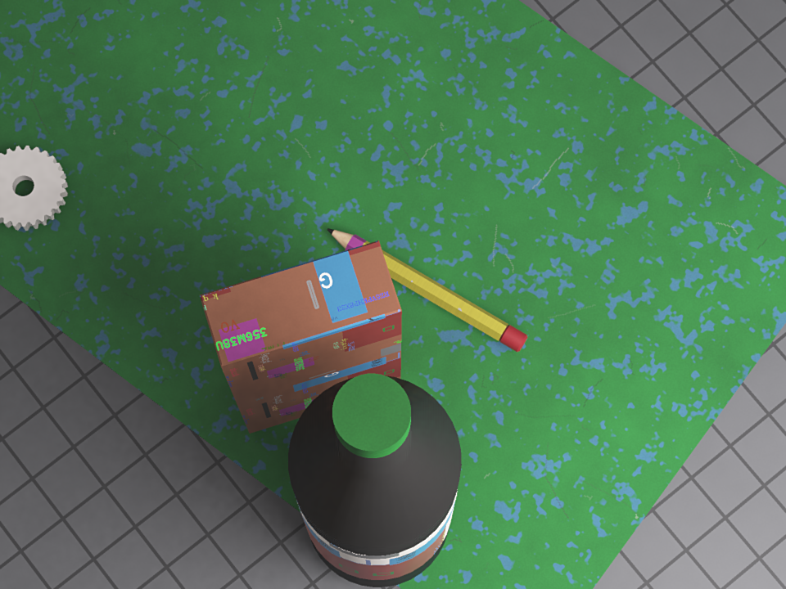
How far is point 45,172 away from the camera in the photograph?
106.8cm

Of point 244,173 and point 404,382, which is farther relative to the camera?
point 244,173

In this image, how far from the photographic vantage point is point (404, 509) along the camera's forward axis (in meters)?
0.822

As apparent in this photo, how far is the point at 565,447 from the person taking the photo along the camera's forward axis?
1.039m

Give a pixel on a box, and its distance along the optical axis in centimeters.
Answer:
[305,332], 87.3 centimeters

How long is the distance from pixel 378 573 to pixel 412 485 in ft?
0.501

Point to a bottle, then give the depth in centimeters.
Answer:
[376,478], 79.6 centimeters

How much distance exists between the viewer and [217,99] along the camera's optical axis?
3.566 ft

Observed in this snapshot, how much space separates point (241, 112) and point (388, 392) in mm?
381

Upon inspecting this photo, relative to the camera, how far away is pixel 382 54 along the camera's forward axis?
1.093 meters

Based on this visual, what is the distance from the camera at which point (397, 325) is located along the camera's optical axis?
90.3 cm

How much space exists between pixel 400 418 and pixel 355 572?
24.0cm

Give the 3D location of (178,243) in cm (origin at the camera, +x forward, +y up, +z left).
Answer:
(106.7, 2.8, 11.7)

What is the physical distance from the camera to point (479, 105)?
3.562 feet

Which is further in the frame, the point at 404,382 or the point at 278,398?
the point at 278,398

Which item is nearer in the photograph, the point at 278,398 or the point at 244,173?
the point at 278,398

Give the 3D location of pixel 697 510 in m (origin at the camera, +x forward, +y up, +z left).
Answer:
(1.032, -0.114, -0.161)

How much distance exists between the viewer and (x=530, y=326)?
1055mm

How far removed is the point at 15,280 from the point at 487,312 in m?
0.258
